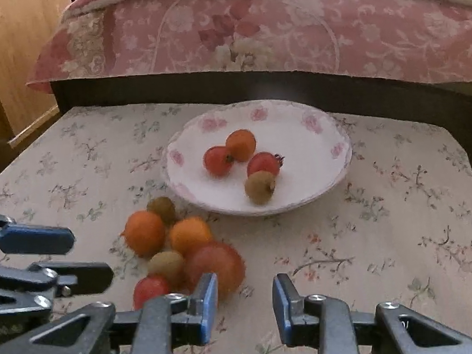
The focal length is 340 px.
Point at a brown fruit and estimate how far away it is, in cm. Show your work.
Position in the image: (261, 184)
Opposite edges: (244, 188), (274, 188)
Size in pixels = 274 − 244 = 30 px
Actual size ≈ 2.6 cm
Distance = focal length × actual size / size in pixels = 340 × 2.6 / 30 = 29.5 cm
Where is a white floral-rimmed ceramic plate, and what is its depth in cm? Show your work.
Position in the image: (316, 149)
Opposite edges: (162, 157), (351, 157)
Size in pixels = 351 − 162 = 189 px
Actual size ≈ 17.8 cm
Distance = focal length × actual size / size in pixels = 340 × 17.8 / 189 = 32.0 cm
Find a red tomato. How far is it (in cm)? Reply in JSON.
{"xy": [153, 285], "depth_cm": 22.1}
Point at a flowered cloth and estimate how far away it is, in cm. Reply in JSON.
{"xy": [403, 231], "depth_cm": 26.2}
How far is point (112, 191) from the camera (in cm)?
34.1
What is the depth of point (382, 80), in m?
0.359
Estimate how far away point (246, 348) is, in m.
0.208
